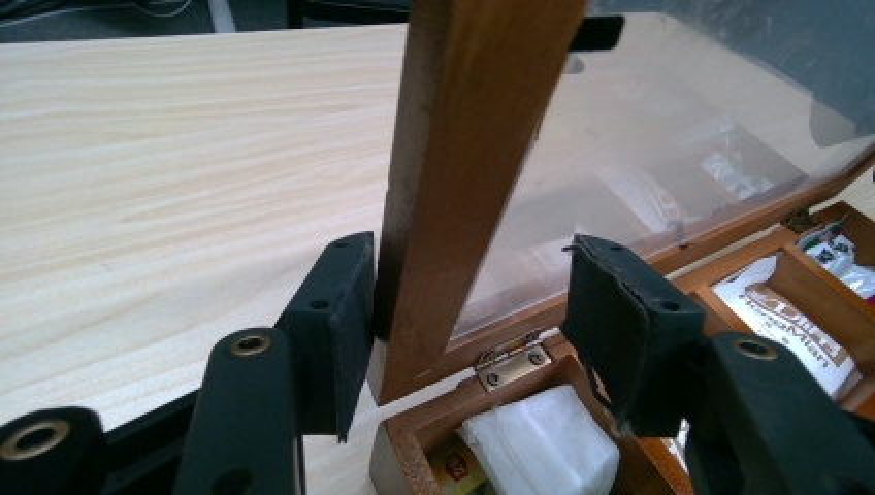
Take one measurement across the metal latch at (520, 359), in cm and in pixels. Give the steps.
Actual size: about 1.1 cm
Edges: (512, 340), (527, 374)
Size in pixels = sqrt((527 - 512)^2 + (374 - 340)^2) = 37 px
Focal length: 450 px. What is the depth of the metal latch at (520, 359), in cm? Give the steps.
Depth = focal length * actual size / size in pixels = 450 * 1.1 / 37 = 13.4 cm
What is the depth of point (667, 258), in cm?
16.8
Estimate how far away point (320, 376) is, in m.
0.072
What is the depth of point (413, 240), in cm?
7.1
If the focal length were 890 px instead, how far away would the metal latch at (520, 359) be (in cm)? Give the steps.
Depth = focal length * actual size / size in pixels = 890 * 1.1 / 37 = 26.5 cm
